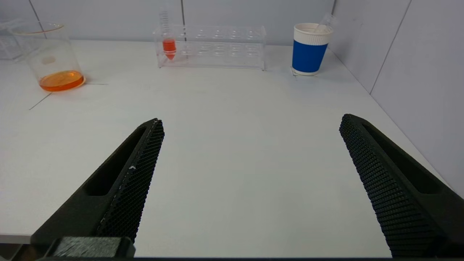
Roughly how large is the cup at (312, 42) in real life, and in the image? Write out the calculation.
Physical size: about 10.8 cm
Endpoints: (310, 75), (314, 23)
Apparent size = sqrt((314 - 310)^2 + (75 - 23)^2) = 52 px
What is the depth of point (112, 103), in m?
0.403
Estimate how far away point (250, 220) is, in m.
0.237
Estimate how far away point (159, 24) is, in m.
0.649
